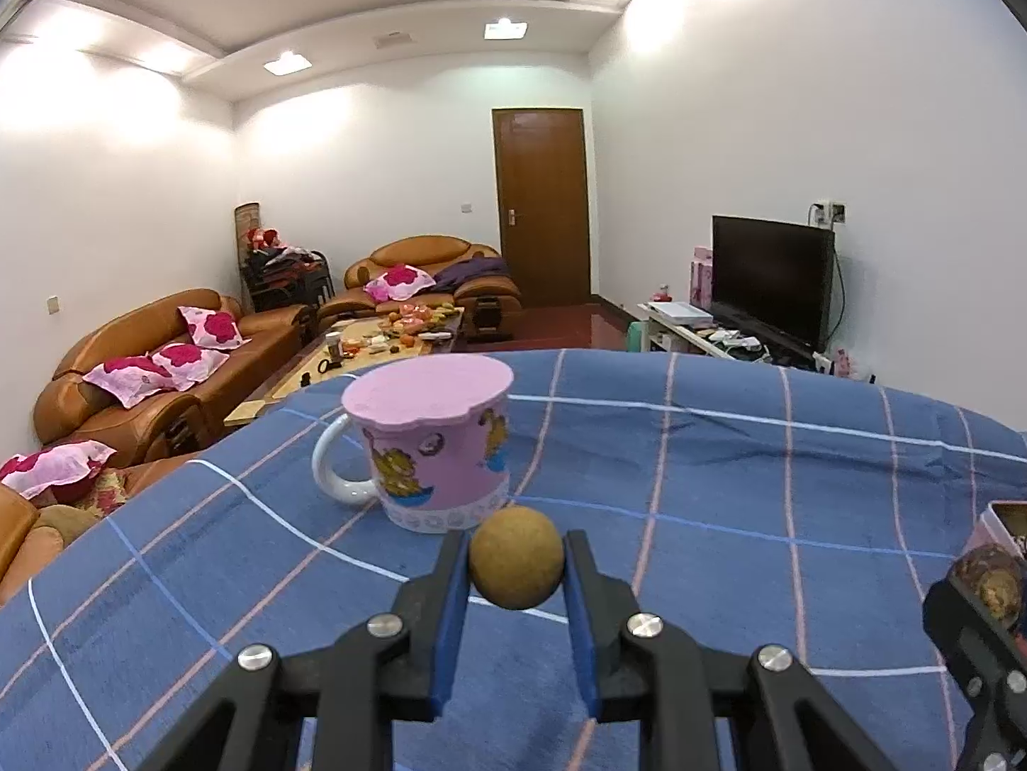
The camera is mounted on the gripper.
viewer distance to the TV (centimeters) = 143
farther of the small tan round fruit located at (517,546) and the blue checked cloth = blue checked cloth
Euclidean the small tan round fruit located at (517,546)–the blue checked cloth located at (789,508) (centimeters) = 22
